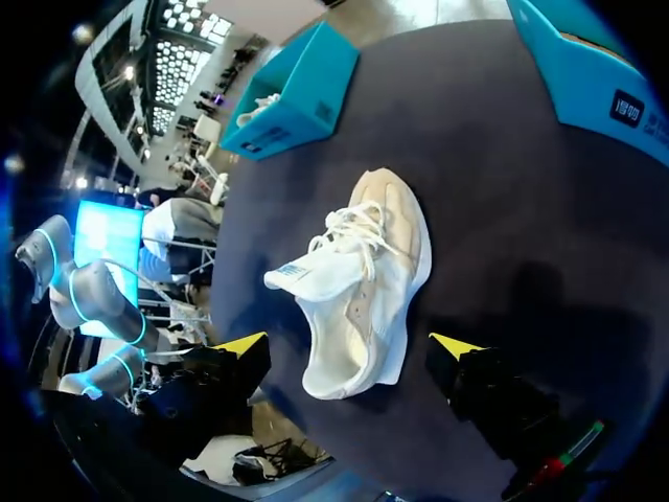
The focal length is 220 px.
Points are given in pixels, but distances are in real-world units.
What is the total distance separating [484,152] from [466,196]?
0.223 ft

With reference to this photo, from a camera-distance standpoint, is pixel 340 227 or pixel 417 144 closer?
pixel 340 227

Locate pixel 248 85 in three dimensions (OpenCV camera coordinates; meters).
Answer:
(-0.340, -0.580, 0.515)

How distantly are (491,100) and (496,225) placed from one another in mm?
192

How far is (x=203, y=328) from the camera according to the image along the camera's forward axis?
10.248 ft

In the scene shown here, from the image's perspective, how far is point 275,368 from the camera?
0.45 meters

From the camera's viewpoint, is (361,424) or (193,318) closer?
(361,424)

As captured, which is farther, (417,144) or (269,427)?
(269,427)

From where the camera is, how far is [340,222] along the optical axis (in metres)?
0.23

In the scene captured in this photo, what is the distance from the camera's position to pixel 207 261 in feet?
7.50

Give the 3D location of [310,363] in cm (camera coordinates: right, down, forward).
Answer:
(-4.1, 11.4, 21.5)

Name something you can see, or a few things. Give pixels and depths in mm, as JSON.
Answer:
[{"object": "shoe", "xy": [367, 278], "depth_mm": 197}]

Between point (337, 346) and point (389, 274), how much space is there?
92 mm

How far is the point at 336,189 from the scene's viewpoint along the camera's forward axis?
0.38m

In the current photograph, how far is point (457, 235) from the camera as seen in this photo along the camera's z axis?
241 millimetres

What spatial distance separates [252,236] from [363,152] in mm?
385

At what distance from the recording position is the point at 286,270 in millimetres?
170

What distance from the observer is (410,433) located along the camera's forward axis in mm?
235
